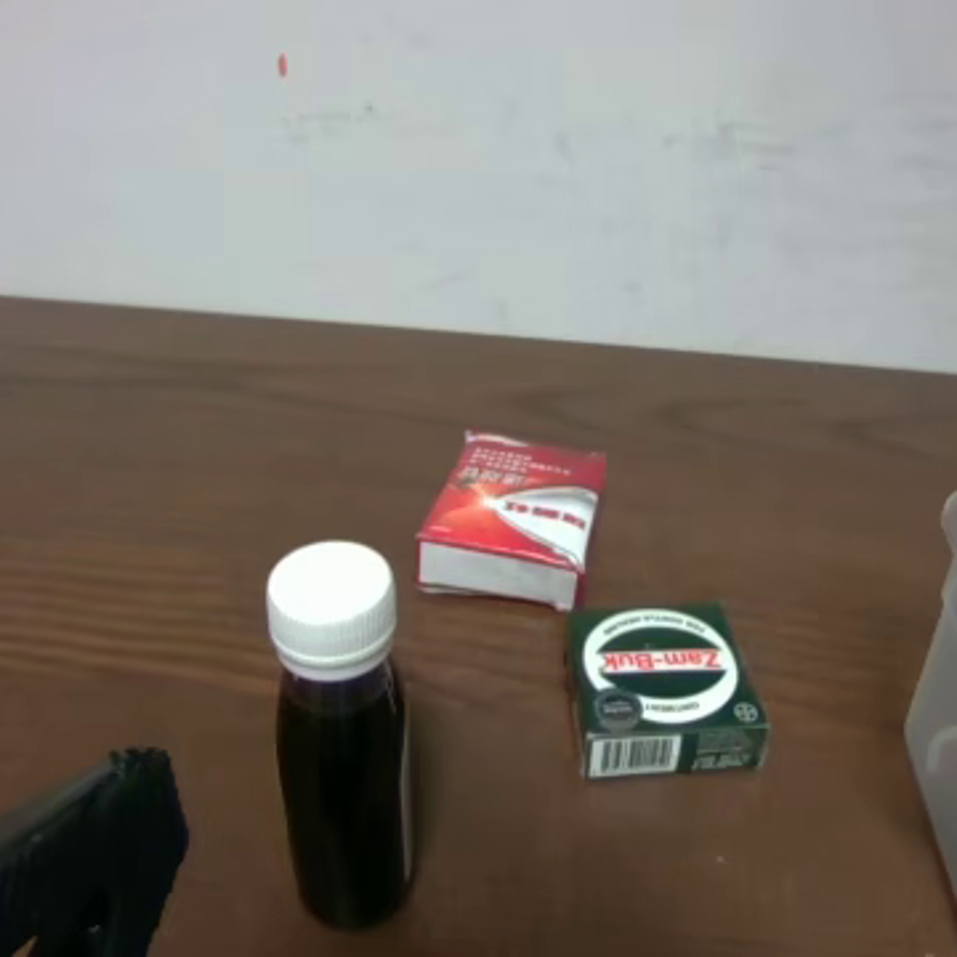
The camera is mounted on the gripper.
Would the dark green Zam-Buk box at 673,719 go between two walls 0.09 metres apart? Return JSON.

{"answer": true}

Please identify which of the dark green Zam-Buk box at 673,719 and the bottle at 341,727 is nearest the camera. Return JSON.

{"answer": "bottle"}

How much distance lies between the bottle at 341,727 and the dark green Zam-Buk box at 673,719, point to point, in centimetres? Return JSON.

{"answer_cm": 12.3}

